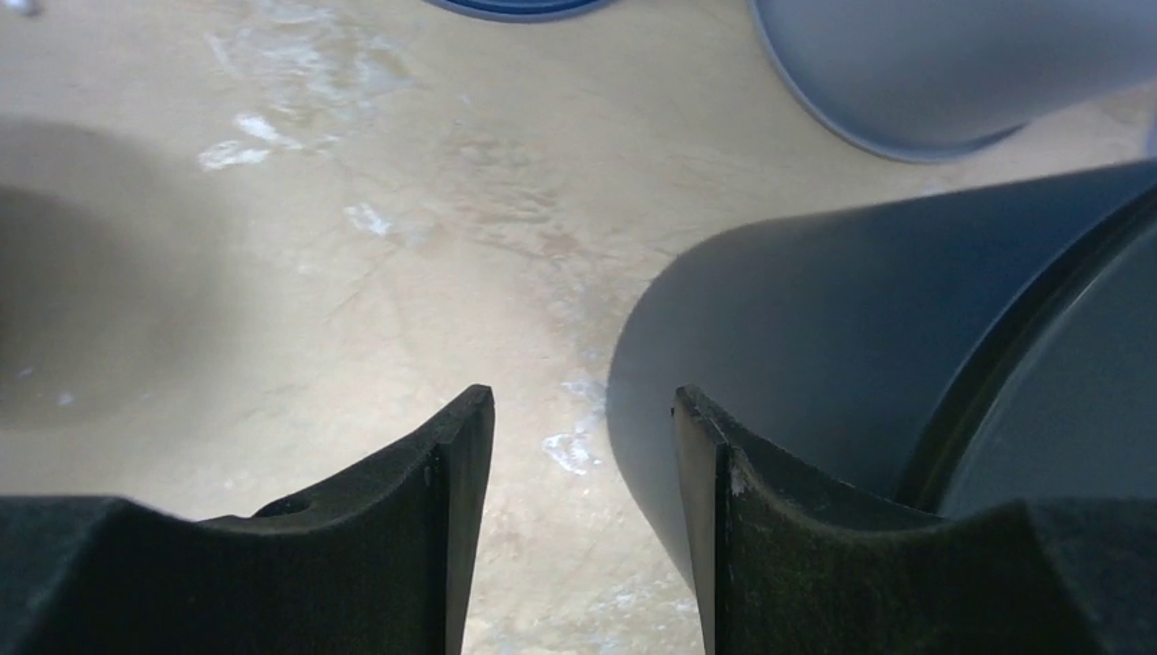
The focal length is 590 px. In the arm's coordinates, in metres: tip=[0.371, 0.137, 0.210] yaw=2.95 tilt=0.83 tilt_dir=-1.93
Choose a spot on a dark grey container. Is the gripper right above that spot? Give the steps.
Dark grey container: at (921, 75)
Spot straight below the gripper: (527, 335)
Error right in the image ≈ 0.193 m
Error up in the image ≈ 0.132 m
Image right, in the arm's axes = (cos(yaw), sin(yaw)) = (cos(2.95), sin(2.95)) = (-0.982, 0.190)
Image up, in the arm's axes = (-sin(yaw), cos(yaw)) = (-0.190, -0.982)
Move = error right · image right + error up · image up = 0.193 · (-0.982, 0.190) + 0.132 · (-0.190, -0.982) = (-0.215, -0.093) m
New position = tip + move = (0.371, 0.137) + (-0.215, -0.093) = (0.156, 0.044) m
Length of the move = √((-0.215)² + (-0.093)²) = 0.234 m
Lined up (within 0.02 m)? 0.234 ≥ 0.02, so no
